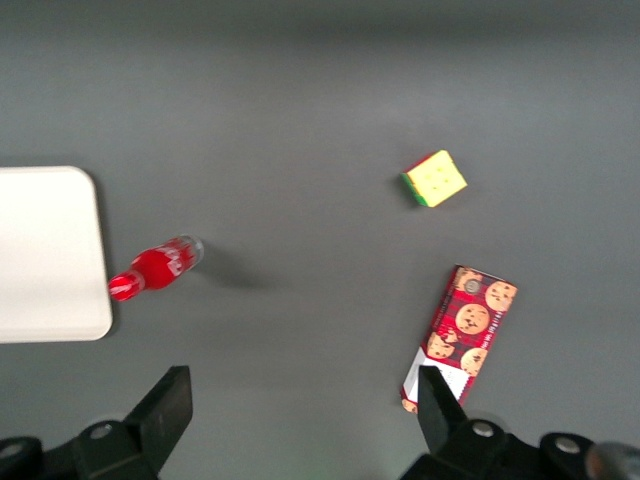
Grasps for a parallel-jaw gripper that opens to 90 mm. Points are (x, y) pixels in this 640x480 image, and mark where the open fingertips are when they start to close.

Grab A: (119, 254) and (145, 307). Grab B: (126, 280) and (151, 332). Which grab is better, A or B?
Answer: A

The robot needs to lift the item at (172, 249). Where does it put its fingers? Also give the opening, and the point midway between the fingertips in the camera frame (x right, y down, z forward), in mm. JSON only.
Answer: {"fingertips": [[128, 258], [153, 294]], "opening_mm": 49, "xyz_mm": [-206, 41, 430]}

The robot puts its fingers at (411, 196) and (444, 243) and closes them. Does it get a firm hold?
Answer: No

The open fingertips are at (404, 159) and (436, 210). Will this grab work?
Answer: Yes

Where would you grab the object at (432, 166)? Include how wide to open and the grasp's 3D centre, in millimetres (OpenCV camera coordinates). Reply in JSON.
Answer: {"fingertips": [[406, 194], [454, 162]], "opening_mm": 78, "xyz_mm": [148, -86, 539]}

